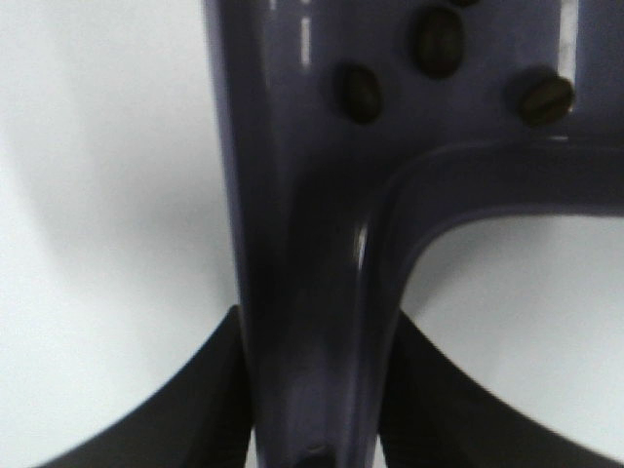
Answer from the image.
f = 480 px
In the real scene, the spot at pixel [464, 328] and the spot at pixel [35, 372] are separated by 128 millimetres, point to point.
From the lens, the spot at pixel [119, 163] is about 108 millimetres away.
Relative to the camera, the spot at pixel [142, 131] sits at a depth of 102 millimetres.
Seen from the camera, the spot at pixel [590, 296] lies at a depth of 119 millimetres.
